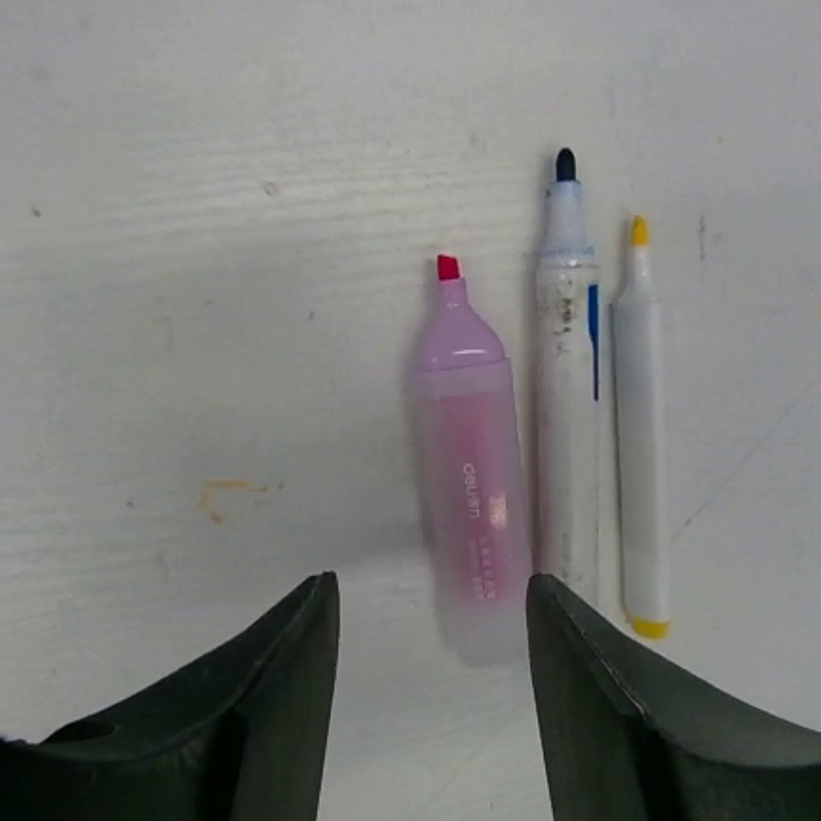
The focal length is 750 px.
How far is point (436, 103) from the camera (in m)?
0.17
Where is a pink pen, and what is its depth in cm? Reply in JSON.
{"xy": [468, 457], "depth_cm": 18.8}
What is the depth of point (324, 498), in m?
0.19
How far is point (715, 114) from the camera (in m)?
0.19
